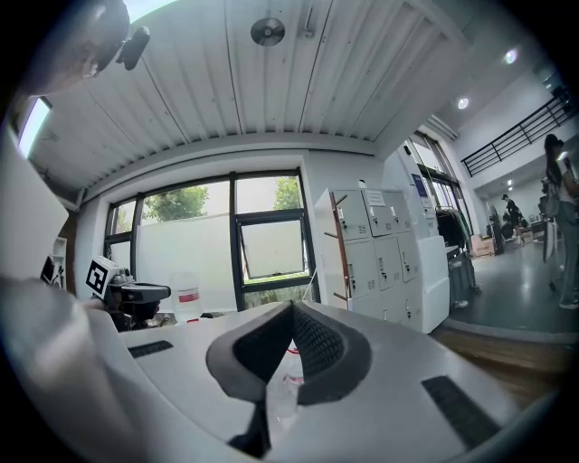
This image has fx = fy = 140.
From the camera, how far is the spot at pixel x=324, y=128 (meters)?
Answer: about 1.63 metres
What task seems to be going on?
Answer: A gripper seems to be grasping or handling a clear plastic bottle.
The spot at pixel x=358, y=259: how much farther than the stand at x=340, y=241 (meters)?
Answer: about 0.16 metres
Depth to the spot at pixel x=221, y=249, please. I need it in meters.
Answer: about 1.59 metres
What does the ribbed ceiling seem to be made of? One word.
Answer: Metal
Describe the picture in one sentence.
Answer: A fisheye view past a gripper's dark jaws shows a bright room with large windows, pale lockers, a ribbed white ceiling and people off to the right.
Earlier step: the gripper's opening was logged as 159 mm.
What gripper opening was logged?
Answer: 159 mm
